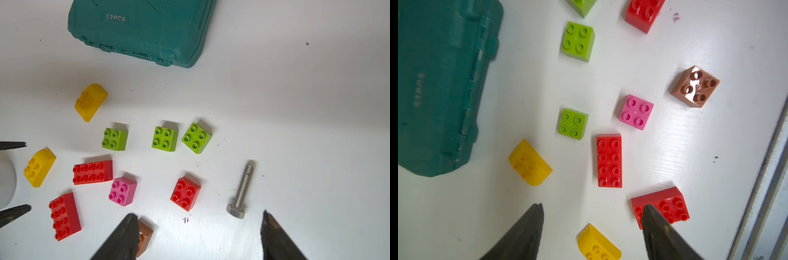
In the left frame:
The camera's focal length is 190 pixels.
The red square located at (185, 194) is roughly 3.4 cm across.
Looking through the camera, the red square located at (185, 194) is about 26.8 cm away.
